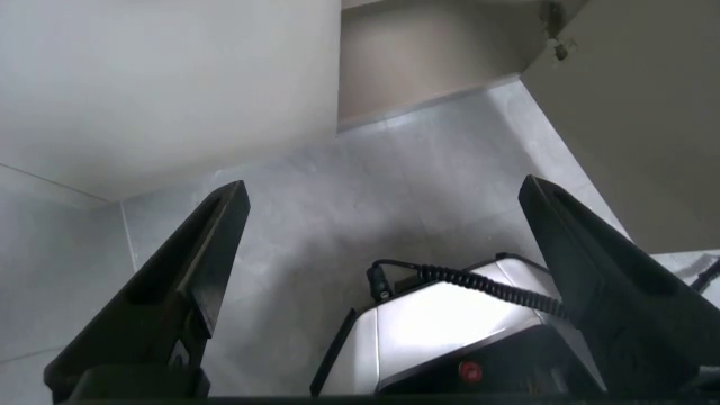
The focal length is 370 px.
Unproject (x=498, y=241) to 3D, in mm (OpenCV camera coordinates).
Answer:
(293, 70, 762)

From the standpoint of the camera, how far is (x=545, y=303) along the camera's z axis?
474 mm

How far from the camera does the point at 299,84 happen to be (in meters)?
0.455

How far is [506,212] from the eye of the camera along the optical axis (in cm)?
77.6

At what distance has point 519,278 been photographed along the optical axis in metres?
0.487

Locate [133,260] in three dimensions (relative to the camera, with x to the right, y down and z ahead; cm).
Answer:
(-42.4, 9.9, 68.5)

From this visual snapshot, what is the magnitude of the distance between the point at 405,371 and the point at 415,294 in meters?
0.097

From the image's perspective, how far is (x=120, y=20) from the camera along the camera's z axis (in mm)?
277

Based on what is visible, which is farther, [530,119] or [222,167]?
[530,119]

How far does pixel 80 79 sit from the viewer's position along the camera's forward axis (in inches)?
12.58

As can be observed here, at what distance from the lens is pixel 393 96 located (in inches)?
25.21

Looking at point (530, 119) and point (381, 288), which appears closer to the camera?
point (381, 288)

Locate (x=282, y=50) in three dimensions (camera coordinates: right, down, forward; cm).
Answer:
(-7.9, -16.4, 37.9)

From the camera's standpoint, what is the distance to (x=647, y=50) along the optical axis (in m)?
0.449

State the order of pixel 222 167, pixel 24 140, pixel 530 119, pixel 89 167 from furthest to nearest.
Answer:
pixel 530 119, pixel 222 167, pixel 89 167, pixel 24 140

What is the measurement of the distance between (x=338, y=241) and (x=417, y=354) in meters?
0.315

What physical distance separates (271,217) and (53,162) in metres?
0.360

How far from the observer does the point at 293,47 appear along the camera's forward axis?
15.00 inches

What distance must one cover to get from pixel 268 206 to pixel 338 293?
21.9 centimetres

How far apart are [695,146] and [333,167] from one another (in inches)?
22.25

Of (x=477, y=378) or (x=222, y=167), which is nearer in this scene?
(x=477, y=378)

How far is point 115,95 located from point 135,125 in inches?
2.55

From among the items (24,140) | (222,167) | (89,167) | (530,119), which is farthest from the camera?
(530,119)
